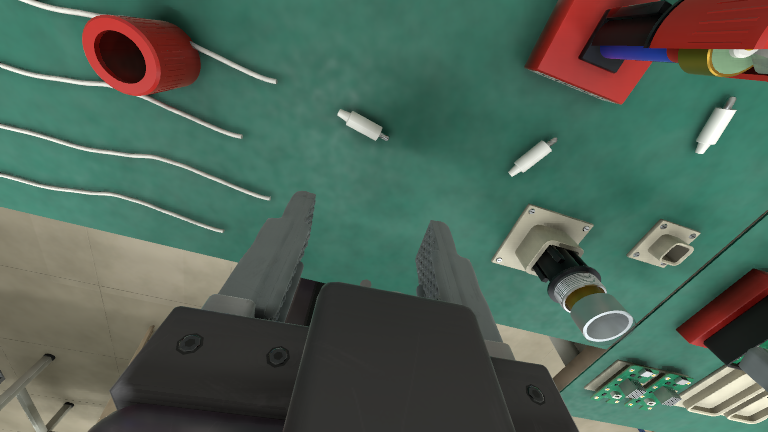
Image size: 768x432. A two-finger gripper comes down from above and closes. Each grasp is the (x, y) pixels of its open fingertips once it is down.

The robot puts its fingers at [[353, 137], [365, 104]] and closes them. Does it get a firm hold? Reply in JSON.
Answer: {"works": true}

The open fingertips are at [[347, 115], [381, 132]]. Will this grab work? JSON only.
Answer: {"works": false, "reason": "too_narrow"}

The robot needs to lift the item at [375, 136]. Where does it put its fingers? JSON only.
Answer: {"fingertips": [[356, 142], [374, 105]]}

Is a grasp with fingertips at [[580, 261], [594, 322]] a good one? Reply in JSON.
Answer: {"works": true}

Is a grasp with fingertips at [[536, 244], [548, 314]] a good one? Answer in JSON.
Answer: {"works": false, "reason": "slips"}

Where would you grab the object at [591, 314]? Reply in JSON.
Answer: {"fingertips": [[549, 311], [616, 277]]}

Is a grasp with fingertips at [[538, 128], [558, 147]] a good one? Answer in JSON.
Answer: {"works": true}

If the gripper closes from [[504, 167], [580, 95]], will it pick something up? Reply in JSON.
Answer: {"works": false, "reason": "slips"}

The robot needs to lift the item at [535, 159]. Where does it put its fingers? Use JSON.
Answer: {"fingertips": [[519, 141], [539, 166]]}

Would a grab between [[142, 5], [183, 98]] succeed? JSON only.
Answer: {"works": true}

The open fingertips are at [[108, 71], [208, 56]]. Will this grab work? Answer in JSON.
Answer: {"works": true}

